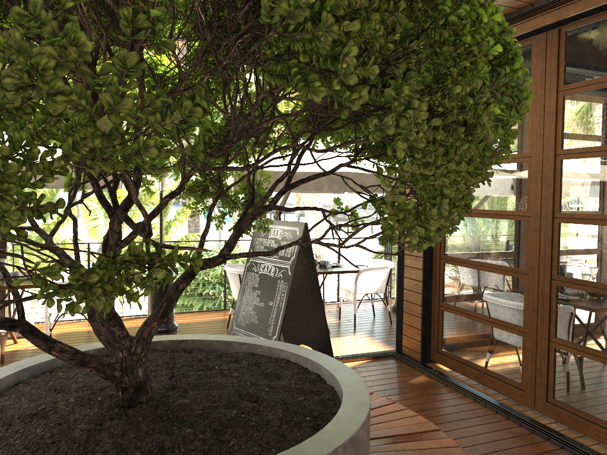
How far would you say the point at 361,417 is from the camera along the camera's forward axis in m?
1.83

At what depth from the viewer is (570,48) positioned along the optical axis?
3.67m

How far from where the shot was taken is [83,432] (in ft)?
5.61

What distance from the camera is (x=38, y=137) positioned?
0.82 m

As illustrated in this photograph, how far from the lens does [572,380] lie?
12.0 ft

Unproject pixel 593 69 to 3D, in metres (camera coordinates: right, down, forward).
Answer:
(1.93, -0.99, 3.50)

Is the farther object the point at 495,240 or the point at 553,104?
the point at 495,240

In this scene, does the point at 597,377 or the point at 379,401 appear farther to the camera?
the point at 597,377

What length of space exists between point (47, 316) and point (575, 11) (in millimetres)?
5204

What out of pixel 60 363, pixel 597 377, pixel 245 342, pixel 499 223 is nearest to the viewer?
pixel 60 363

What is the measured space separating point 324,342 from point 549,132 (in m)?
2.55

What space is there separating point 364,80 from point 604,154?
6.63 ft

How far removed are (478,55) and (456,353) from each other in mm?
4241

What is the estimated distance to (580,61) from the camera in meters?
3.60

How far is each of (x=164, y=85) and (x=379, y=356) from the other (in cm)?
349

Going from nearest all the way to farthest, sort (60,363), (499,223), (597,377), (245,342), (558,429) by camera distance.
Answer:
(60,363)
(245,342)
(597,377)
(558,429)
(499,223)

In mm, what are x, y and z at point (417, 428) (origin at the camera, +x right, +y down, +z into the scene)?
(536, 998, 2484)

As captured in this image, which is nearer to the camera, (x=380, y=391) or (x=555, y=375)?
(x=555, y=375)

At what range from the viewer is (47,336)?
1.74 m

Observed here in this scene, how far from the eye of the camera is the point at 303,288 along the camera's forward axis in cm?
478

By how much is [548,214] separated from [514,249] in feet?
1.47

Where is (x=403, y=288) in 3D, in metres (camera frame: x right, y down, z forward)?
(1.02, 0.73, 5.35)

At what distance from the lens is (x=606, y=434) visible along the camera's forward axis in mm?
3393
